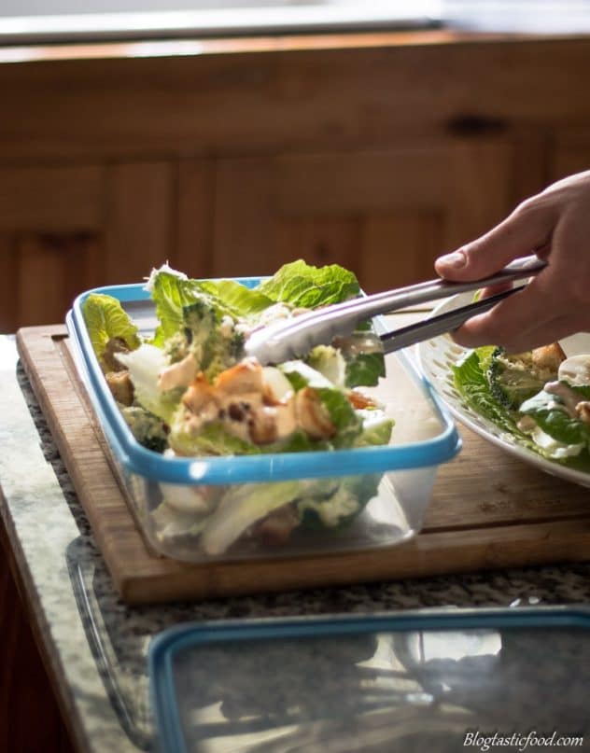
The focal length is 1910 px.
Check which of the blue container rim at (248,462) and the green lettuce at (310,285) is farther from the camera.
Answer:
It would be the green lettuce.
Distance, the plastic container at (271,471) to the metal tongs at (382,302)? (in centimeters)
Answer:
Best guess: 14.7 cm.
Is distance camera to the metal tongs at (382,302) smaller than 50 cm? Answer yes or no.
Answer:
no
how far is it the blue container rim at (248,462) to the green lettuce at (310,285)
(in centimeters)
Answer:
Roughly 21.1 cm in a straight line.
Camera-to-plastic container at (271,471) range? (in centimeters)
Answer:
The plastic container at (271,471) sits about 99.4 cm away.
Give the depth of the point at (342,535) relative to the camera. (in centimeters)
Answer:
105.5 cm, roughly.
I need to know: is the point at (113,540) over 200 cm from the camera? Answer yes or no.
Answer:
no
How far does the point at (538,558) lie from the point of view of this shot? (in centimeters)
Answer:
It's roughly 108.5 cm from the lens.
